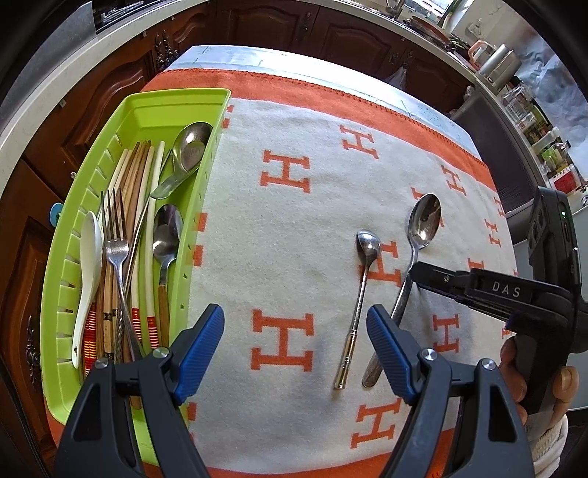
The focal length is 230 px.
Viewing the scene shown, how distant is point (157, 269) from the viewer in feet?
0.490

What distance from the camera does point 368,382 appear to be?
159 mm

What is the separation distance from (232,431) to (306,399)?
0.064 meters

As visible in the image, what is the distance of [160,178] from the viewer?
0.171 metres

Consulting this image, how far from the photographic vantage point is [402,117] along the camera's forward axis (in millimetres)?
295

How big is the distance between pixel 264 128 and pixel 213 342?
0.695 feet

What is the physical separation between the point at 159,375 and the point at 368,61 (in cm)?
103.2

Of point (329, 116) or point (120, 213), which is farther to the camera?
point (329, 116)

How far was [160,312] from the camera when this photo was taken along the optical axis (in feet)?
0.450

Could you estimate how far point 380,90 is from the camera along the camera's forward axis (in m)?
0.325

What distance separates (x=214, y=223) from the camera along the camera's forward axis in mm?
174

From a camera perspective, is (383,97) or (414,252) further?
(383,97)

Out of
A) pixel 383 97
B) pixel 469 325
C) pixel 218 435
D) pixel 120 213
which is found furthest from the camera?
pixel 383 97

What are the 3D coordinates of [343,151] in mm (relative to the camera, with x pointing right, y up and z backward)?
(57, 109, -231)

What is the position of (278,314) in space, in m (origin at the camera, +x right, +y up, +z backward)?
(-0.010, -0.048, -0.163)

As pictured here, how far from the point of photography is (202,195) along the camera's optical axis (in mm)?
167

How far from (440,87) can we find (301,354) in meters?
1.135

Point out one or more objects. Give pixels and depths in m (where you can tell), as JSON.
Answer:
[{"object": "large steel spoon", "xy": [422, 228], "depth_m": 0.209}, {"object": "kettle", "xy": [495, 66]}, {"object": "cloth", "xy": [294, 220], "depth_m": 0.190}, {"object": "lime green tray", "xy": [121, 121], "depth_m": 0.151}, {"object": "small steel spoon", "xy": [362, 279], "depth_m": 0.186}]
